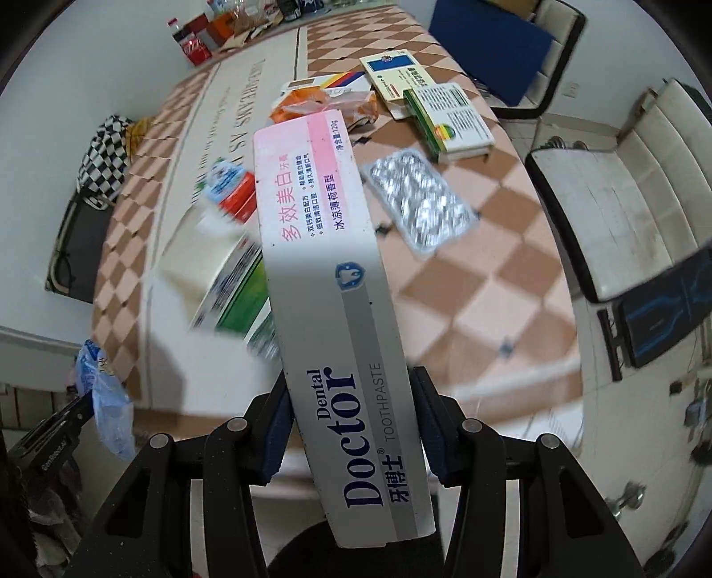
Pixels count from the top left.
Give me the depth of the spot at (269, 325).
9.6 inches.
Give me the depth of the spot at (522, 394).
7.3 inches.
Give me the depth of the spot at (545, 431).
6.8 inches.
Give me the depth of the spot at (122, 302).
12.4 inches.
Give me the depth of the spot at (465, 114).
8.7 inches.
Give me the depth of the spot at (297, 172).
4.0 inches.
